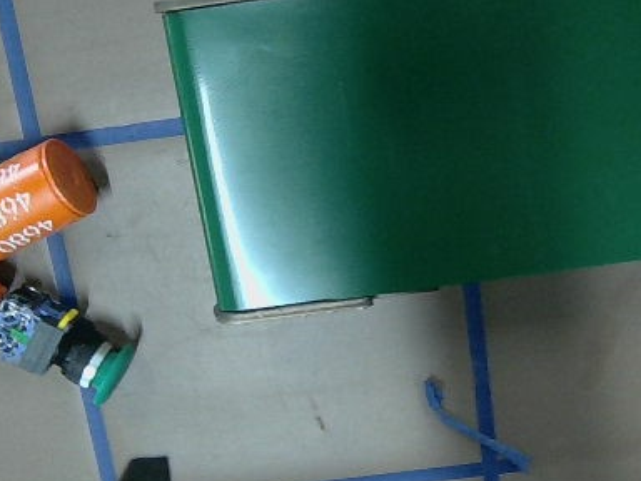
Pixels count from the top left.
What's the 3D distance point (393, 478) to point (167, 436), in mm? Tell me briefly.
=> roughly 143 mm
Compute the depth of point (393, 478) in camera coordinates. Give it in mm. Tell me briefly.
=> Somewhere near 496 mm.
So how far away from us is point (144, 197) in this picture, in mm? Tell me briefly.
=> Looks like 446 mm.
Depth to point (84, 222), please. Give it in mm. Tell me briefly.
=> Depth: 452 mm.
If I'm looking through this camera, how far away is point (605, 289), in mm? Answer in a sentence.
=> Point (605, 289) sits about 454 mm away.
is the camera less than 370 mm away from point (167, 436)
=> no
